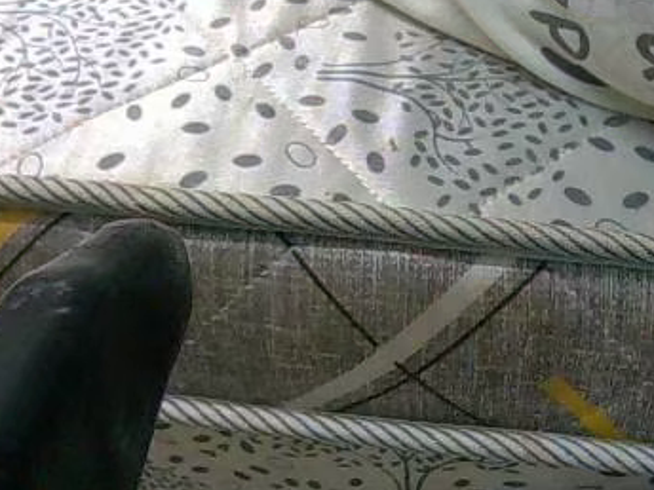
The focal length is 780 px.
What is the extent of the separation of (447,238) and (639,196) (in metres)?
0.06

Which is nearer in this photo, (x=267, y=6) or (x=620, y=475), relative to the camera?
(x=620, y=475)

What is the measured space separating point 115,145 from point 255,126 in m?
0.04

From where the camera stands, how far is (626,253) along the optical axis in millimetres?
214

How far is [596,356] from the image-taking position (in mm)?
224

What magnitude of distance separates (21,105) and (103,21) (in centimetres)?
5.0

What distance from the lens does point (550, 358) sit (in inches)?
8.95

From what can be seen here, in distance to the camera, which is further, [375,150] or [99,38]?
[99,38]

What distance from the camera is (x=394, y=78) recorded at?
0.27 m

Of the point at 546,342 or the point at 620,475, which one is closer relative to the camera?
the point at 546,342

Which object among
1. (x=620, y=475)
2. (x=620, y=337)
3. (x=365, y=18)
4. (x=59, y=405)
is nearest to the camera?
(x=59, y=405)

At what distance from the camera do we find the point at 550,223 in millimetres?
222

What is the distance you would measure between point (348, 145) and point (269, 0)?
88 millimetres

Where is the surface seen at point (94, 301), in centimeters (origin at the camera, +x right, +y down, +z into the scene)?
(-2.2, 0.5, 7.6)

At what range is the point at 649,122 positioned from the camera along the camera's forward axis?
0.25m

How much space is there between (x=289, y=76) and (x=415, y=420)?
0.12m

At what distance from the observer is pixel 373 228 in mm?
225

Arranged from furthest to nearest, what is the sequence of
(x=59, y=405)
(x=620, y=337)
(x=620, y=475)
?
(x=620, y=475) > (x=620, y=337) > (x=59, y=405)

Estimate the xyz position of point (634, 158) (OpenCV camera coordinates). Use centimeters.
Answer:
(9.7, -2.7, 23.6)

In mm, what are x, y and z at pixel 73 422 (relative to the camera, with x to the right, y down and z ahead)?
(-22, 15, 69)

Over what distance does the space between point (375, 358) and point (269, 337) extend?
3.3cm

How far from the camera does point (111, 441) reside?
7.8cm

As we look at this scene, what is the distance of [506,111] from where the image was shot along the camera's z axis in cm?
25.2
